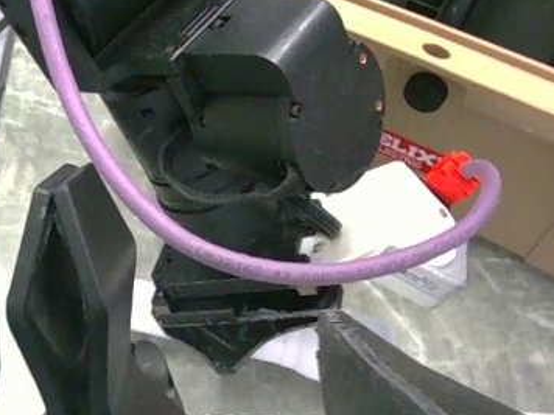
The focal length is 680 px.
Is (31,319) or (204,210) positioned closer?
(31,319)

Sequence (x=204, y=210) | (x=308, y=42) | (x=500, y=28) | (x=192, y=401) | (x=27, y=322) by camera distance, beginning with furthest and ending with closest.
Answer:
(x=500, y=28)
(x=192, y=401)
(x=204, y=210)
(x=308, y=42)
(x=27, y=322)

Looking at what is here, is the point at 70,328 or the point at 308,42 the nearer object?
the point at 70,328

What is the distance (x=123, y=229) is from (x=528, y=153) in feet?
1.020

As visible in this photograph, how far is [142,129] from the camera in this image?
287mm

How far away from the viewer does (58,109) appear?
54.3cm

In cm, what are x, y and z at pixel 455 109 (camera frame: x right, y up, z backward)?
(9.6, 5.4, -39.3)

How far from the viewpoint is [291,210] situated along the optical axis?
33.1 cm

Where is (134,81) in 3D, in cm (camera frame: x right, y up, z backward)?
(-5.8, 5.1, -27.1)

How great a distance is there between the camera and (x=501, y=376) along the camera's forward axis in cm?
45.0

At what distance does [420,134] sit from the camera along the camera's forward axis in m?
0.430

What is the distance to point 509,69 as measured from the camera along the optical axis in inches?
13.83

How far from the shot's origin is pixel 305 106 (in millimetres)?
230

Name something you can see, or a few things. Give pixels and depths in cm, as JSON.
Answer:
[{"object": "black clip", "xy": [108, 400], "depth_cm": 10.9}]

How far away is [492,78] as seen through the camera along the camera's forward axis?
1.141ft

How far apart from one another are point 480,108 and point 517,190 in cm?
8.7

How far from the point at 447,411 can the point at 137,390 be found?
61 mm

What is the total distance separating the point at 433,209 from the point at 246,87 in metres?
0.125
